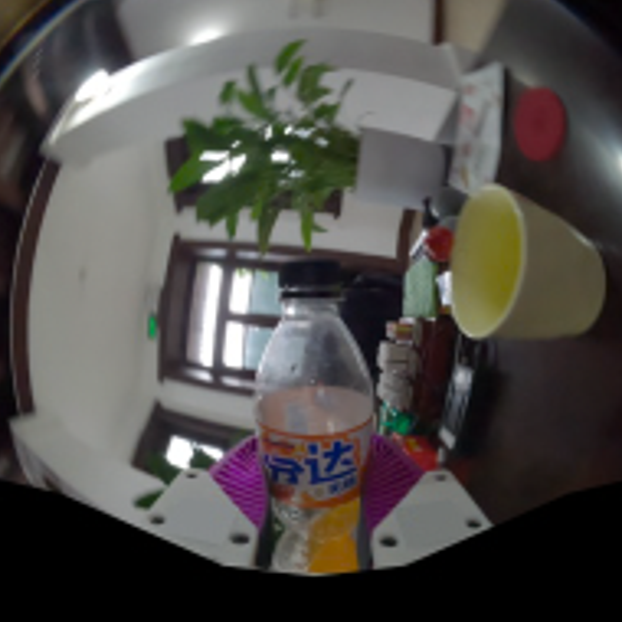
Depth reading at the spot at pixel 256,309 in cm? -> 410 centimeters
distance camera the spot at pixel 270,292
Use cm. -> 409 centimeters
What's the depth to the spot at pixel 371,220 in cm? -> 356 centimeters
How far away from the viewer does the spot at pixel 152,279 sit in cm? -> 390 centimeters
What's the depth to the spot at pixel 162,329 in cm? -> 370 centimeters
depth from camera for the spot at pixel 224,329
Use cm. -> 412 centimeters
